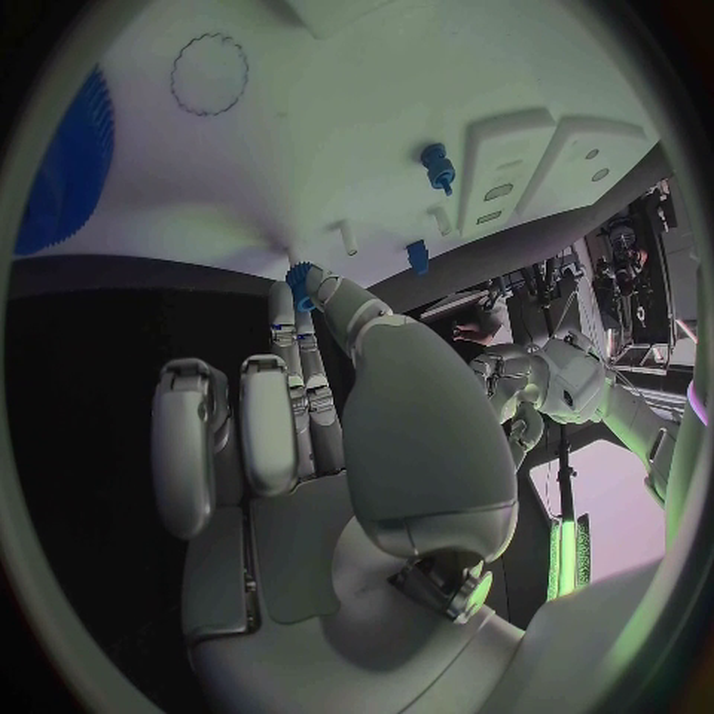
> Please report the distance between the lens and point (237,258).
roughly 11.2 cm
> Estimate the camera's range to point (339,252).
roughly 15.8 cm
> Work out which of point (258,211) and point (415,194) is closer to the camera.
point (258,211)
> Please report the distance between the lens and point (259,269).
roughly 13.6 cm
